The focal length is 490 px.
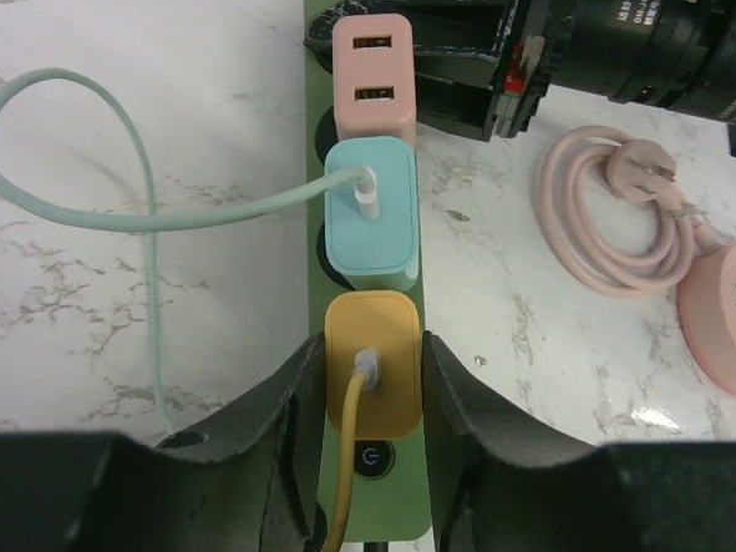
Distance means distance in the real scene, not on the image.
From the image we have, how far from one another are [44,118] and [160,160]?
5.1 centimetres

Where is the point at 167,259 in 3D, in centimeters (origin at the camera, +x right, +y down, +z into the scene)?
(-8.9, -0.7, 21.9)

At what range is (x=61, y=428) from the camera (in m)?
0.188

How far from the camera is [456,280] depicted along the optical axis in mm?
260

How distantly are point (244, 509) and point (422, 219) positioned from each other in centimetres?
21.8

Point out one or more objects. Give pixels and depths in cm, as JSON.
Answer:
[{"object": "yellow plug", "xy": [372, 376], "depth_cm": 12.9}, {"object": "pink plug", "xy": [372, 67], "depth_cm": 15.5}, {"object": "power button", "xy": [369, 457], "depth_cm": 16.3}, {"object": "teal plug", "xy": [370, 211], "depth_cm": 14.1}]

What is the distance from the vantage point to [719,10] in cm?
18.3

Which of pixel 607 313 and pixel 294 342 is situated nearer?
pixel 294 342

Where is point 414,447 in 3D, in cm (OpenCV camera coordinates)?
(1.6, 5.9, 16.5)

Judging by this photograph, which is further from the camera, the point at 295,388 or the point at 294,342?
the point at 294,342

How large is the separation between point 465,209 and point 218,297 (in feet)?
0.463

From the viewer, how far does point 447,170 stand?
27.9 cm

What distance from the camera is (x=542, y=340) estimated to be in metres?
0.265

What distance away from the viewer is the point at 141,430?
19.6 centimetres

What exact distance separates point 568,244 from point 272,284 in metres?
0.176

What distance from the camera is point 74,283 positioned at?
20.5 centimetres

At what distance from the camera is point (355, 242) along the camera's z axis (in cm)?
14.2

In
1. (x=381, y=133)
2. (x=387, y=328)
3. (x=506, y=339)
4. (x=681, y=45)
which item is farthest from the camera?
(x=506, y=339)
